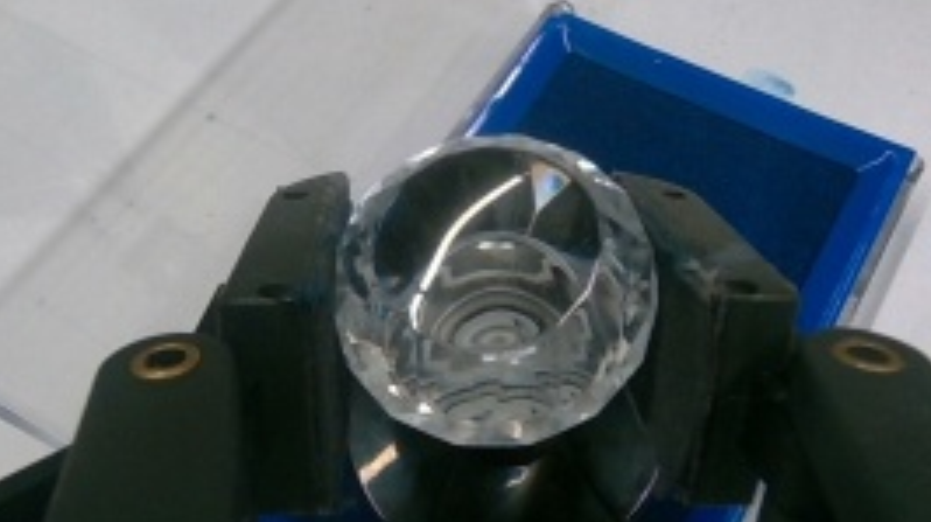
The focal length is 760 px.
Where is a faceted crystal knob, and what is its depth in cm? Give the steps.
Location: (495, 250)
Edge pixels: (495, 138), (495, 446)
Size in pixels = 446 − 138 = 308 px
True size ≈ 4.1 cm
Distance = focal length × true size / size in pixels = 760 × 4.1 / 308 = 10.1 cm
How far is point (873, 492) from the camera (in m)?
0.061
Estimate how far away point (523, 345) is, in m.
0.093
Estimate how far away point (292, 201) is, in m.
0.105
